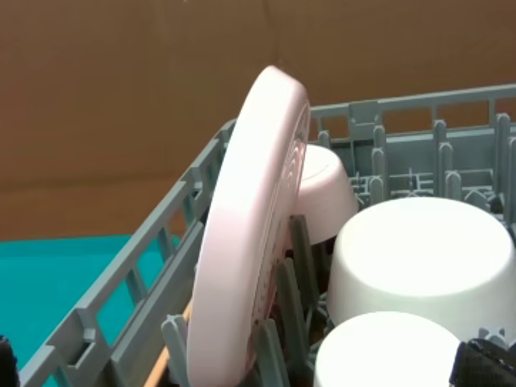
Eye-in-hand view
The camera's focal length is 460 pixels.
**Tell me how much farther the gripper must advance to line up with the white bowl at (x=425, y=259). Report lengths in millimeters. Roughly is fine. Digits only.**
139

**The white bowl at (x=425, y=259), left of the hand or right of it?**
right

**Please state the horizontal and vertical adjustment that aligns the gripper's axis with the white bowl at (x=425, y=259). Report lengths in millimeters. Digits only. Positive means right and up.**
101, -64

